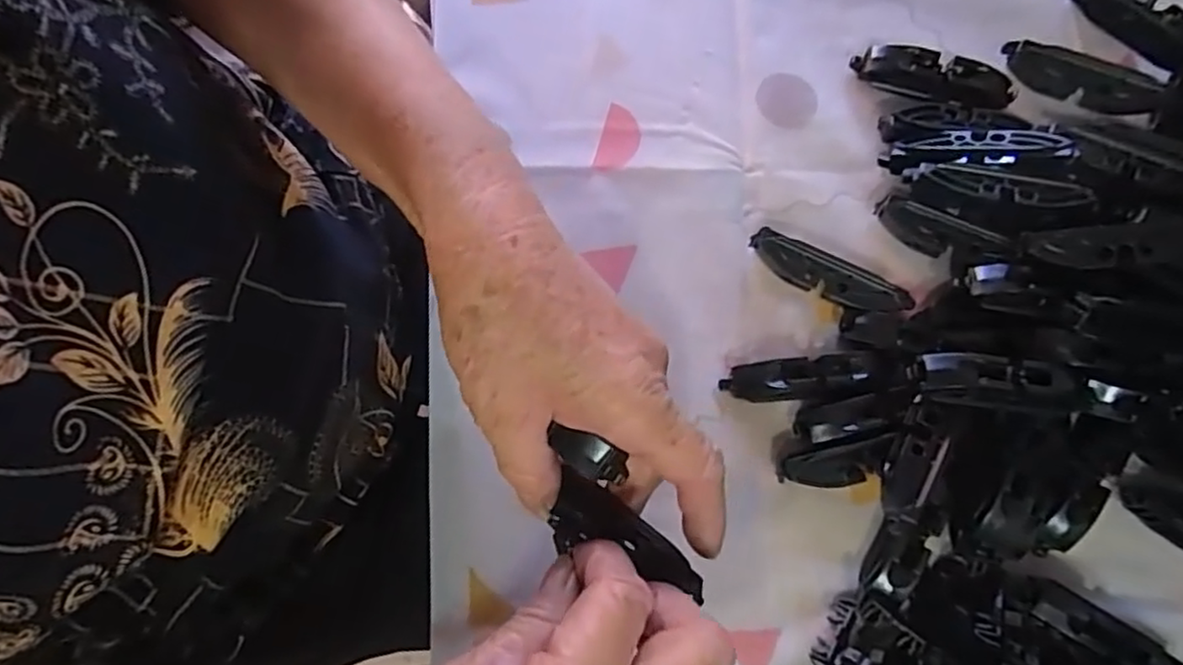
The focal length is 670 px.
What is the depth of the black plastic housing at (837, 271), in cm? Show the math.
Edge pixels: (750, 238), (910, 309)
Actual size ≈ 8.6 cm
Apparent size = √((910 − 750)² + (309 − 238)²) = 175 px
Distance from the camera = focal length × actual size / apparent size = 670 × 8.6 / 175 = 32.9 cm
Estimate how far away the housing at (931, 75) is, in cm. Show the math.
Edge pixels: (850, 60), (1015, 93)
Actual size ≈ 8.8 cm
Apparent size = √((1015 − 850)² + (93 − 60)²) = 168 px
Distance from the camera = focal length × actual size / apparent size = 670 × 8.8 / 168 = 35.1 cm
